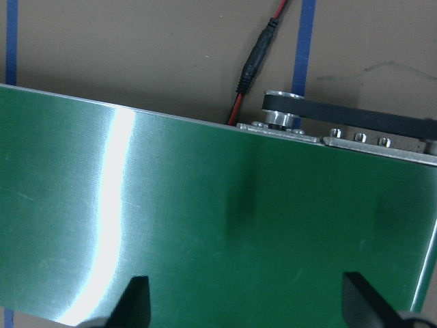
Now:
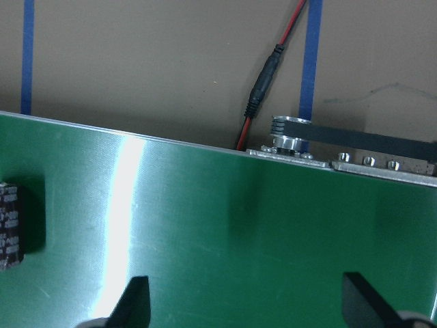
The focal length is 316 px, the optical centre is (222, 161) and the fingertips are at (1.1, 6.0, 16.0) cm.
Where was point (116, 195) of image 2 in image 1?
[106, 177]
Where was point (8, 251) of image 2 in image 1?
out of view
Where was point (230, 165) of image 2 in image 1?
[222, 141]
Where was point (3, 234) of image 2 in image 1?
out of view
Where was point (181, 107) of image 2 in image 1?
[172, 82]
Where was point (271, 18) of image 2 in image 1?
out of view
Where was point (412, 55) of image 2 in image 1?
[408, 33]
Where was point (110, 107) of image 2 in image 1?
[99, 80]
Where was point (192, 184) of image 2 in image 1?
[185, 163]
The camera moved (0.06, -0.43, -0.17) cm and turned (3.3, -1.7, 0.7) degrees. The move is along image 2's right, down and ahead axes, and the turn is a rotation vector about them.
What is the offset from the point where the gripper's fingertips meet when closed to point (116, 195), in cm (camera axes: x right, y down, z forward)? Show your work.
In image 1: (106, 177)
Lens distortion: small
Without the rotation = (106, 177) rotated by (-3.3, 1.7, -0.7) degrees = (116, 196)
Disparity in y = 196 − 195 = 1 px, too small to triangulate
Depth ≈ 20.3 cm
Right of the camera = (x − centre x) × depth / focal length = (116 − 222) × 20.3 / 316 = -6.8 cm
Down from the camera = (y − centre y) × depth / focal length = (195 − 161) × 20.3 / 316 = 2.2 cm
From the fingertips = (right, down, depth) − fingertips = (-6.8, 2.2, 20.3) − (1.1, 6.0, 16.0) = (-7.9, -3.8, 4.3) cm
Would the fingertips close on that exact spot? no
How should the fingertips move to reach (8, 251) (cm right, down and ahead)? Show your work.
In image 1: out of view, so can't triangulate
Depth ≈ 20.4 cm
Right of the camera = (x − centre x) × depth / focal length = (8 − 222) × 20.4 / 316 = -13.8 cm
Down from the camera = (y − centre y) × depth / focal length = (251 − 161) × 20.4 / 316 = 5.8 cm
From the fingertips = (right, down, depth) − fingertips = (-13.8, 5.8, 20.4) − (1.1, 6.0, 16.0) = (-14.9, -0.2, 4.4) cm
Would the fingertips close on that exact spot? no
